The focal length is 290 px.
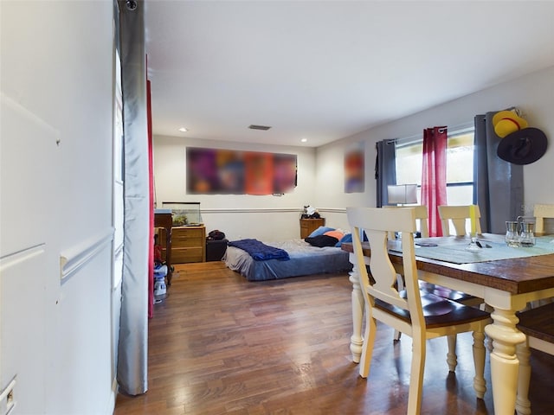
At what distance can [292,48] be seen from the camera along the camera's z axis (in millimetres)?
2336

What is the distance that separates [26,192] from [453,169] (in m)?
4.13

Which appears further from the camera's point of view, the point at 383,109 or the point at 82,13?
the point at 383,109

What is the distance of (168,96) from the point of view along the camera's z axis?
3.40m

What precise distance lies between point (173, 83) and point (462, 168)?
3.48m

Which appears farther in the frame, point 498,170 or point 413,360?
point 498,170

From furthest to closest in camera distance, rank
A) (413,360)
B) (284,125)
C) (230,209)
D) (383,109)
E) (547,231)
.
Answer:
1. (230,209)
2. (284,125)
3. (383,109)
4. (547,231)
5. (413,360)

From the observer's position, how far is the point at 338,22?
1996 millimetres

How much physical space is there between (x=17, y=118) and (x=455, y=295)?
2173 mm

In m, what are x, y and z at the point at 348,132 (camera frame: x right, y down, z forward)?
(1.27, -1.33, 5.17)

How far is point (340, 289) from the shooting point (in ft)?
11.3

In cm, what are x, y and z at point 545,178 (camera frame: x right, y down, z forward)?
(248, -27, 269)

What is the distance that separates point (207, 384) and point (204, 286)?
1929 millimetres

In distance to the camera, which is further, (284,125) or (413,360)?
(284,125)

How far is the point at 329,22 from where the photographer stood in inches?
79.0

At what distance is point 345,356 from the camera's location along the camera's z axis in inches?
76.7

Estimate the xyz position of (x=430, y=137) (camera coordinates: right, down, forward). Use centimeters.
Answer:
(195, -90, 371)

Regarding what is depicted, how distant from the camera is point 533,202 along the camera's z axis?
9.11 ft

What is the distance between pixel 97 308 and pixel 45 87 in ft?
2.81

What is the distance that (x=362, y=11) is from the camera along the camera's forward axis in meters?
1.88

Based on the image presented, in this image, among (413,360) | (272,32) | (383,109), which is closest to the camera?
(413,360)

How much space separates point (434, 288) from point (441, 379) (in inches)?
22.9

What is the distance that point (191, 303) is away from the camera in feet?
9.64
